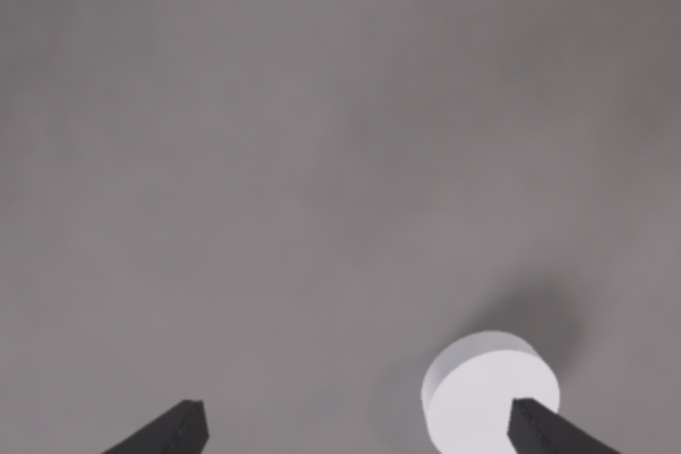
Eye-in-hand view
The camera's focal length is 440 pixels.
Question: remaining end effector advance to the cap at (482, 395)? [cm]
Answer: about 2.7 centimetres

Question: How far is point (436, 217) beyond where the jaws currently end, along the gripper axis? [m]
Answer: about 0.046 metres

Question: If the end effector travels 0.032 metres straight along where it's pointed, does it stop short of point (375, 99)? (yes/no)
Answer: yes

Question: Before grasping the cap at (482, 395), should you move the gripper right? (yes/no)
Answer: yes

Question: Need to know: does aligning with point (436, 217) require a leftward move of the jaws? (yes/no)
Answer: no

